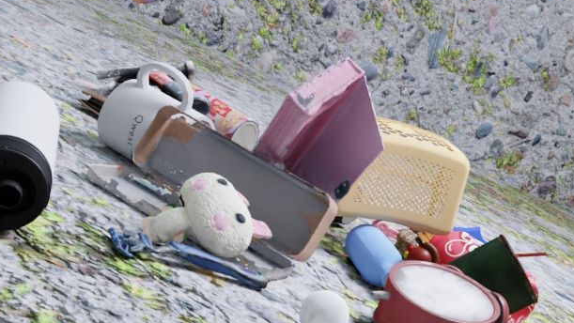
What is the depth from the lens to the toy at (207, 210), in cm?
75.4
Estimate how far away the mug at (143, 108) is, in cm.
95.0
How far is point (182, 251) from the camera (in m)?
0.710
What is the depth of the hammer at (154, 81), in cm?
112.7
